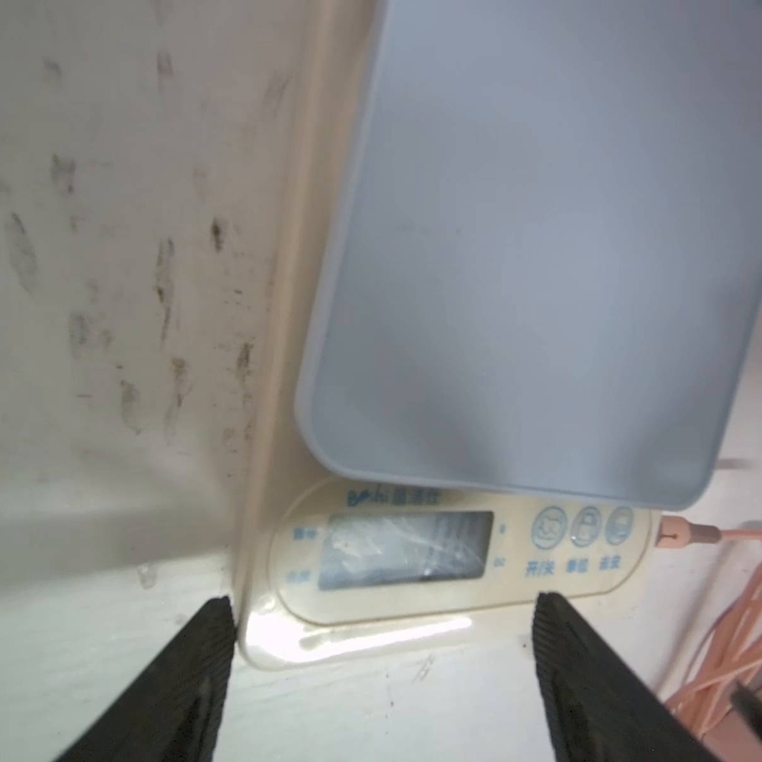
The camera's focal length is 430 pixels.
Input: State whether the cream electronic scale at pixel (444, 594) appears left or right of the gripper.
Output: That's right.
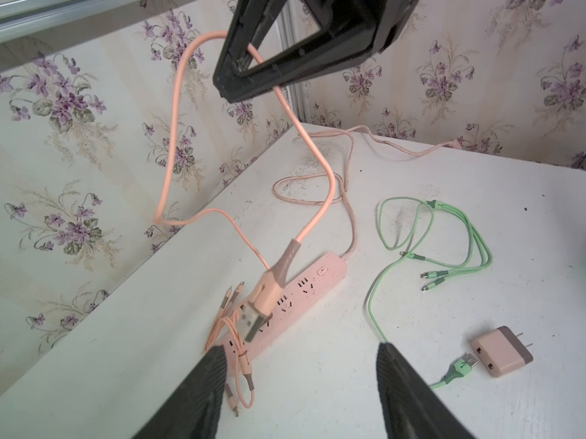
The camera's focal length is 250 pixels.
Input: State whether the loose charger appears left or right of the gripper.
Output: That's right.
